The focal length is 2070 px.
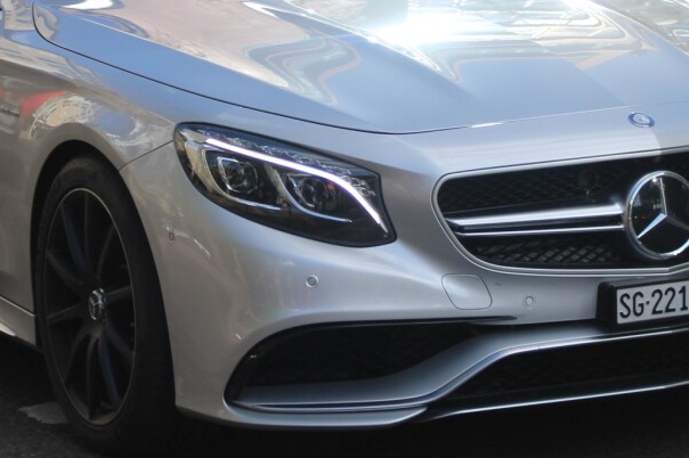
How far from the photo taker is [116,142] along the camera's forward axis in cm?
490

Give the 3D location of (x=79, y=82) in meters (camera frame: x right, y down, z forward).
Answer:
(-0.66, -0.36, 5.14)

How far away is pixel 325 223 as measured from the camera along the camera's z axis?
4597 millimetres

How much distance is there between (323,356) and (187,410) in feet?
1.18

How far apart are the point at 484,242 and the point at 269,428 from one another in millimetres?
643

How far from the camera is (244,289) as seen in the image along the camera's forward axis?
4.59 m

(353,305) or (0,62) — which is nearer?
(353,305)

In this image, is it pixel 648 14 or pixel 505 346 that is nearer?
pixel 505 346

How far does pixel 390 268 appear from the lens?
180 inches

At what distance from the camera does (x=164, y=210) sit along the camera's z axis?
473cm

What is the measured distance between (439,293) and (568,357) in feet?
1.18

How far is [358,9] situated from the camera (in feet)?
17.8

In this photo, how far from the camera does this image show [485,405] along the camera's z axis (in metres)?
4.71

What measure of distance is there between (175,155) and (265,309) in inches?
17.3

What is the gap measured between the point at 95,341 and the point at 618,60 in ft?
4.77

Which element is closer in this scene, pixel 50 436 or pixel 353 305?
pixel 353 305

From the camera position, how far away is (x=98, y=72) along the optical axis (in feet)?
16.8

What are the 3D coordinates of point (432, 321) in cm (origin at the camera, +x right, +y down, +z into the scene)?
(20, 21, 462)

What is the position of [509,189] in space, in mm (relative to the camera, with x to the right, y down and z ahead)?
(370, -89, 4669)

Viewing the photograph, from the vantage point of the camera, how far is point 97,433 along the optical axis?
16.8 ft

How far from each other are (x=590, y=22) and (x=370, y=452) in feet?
4.12
